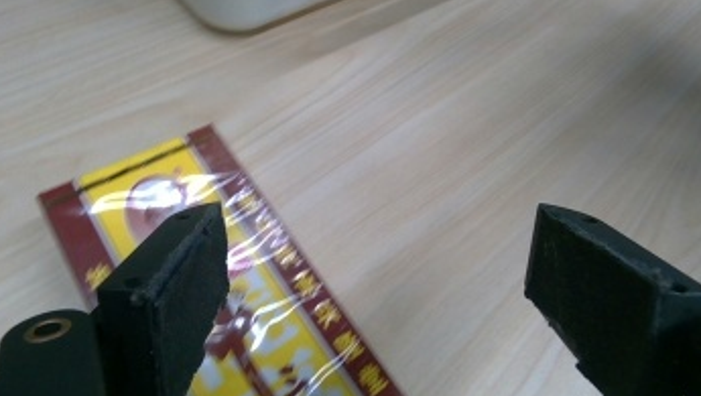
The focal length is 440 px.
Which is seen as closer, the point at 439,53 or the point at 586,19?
the point at 439,53

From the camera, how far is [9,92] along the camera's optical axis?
0.176m

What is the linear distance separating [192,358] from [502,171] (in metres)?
0.163

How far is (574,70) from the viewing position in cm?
24.9

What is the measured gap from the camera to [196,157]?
0.484ft

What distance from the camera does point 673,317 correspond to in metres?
0.066

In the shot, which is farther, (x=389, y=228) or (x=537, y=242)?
(x=389, y=228)

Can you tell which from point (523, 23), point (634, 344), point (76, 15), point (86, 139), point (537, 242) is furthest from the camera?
point (523, 23)

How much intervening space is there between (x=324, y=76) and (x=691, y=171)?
0.189 meters

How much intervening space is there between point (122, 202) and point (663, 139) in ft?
0.839

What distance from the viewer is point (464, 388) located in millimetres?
148

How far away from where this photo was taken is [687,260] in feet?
0.636

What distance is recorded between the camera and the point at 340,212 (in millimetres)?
175

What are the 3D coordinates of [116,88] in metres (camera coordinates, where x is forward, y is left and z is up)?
(0.187, 0.100, 0.047)

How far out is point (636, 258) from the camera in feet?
0.239

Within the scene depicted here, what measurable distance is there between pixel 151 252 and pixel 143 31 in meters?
0.173

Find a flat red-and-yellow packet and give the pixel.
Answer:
[244,315]

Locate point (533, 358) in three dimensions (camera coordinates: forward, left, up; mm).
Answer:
(159, -66, -58)
